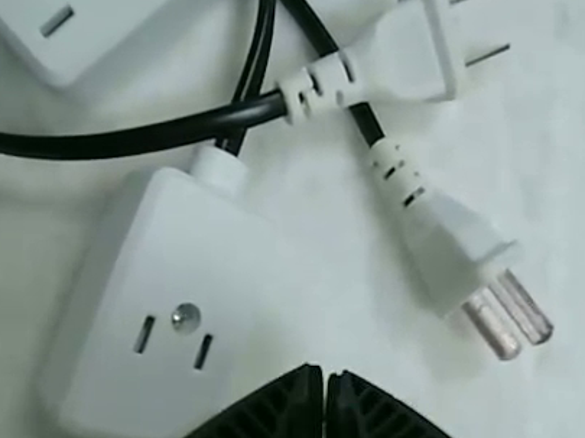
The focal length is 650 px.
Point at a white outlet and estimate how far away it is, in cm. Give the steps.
Position in the image: (161, 315)
Edge pixels: (81, 267), (251, 329)
Size in the image = √((251 - 81)² + (329 - 267)²) = 181 px
Physical size ≈ 3.3 cm
Depth = focal length · physical size / size in the image = 650 · 3.3 / 181 = 11.9 cm
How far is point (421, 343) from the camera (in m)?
0.144
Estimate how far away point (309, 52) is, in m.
0.140
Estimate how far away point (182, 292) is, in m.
0.115
